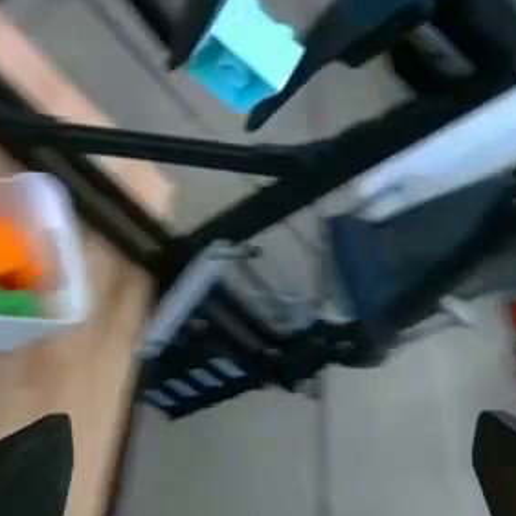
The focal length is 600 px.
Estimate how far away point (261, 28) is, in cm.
20.4
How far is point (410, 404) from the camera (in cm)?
366.9
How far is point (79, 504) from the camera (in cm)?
50.1
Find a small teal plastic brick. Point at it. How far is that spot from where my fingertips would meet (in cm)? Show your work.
Where the fingertips would meet: at (278, 436), depth ≈ 11.0 cm
Small teal plastic brick: at (248, 52), depth ≈ 20.1 cm
Ahead = object depth − fingertip depth = 20.1 − 11.0 = 9.1 cm
Right of the fingertips ≈ -0.2 cm
Down from the fingertips ≈ -11.4 cm
Total distance = √(ahead² + right² + down²) = √(9.1² + (-0.2)² + (-11.4)²) = 14.6 cm
